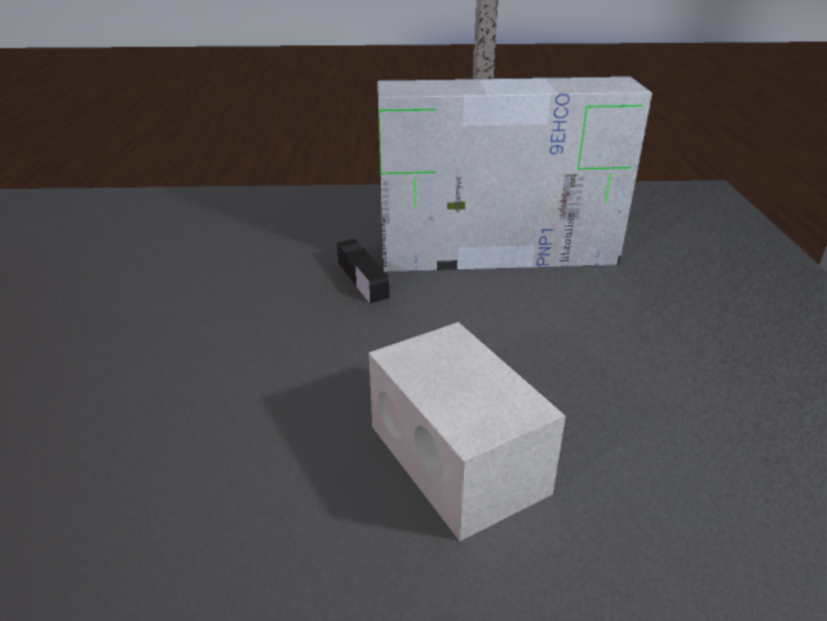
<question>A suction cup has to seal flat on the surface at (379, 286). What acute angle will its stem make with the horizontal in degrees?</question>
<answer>1 deg</answer>
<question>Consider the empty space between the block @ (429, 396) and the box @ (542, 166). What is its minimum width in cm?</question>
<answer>17.2cm</answer>
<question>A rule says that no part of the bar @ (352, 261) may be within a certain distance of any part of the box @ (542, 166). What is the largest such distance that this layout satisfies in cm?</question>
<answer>1.3cm</answer>
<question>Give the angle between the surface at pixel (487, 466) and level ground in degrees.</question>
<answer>90 deg</answer>
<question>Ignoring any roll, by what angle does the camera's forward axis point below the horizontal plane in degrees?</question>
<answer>33 deg</answer>
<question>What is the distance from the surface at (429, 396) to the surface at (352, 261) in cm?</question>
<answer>23.5cm</answer>
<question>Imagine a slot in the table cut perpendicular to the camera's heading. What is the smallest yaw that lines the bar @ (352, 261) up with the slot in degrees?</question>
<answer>64 deg</answer>
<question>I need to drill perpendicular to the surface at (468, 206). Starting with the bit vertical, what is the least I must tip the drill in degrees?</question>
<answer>90 deg</answer>
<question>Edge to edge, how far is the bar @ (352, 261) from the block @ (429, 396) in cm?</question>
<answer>13.4cm</answer>
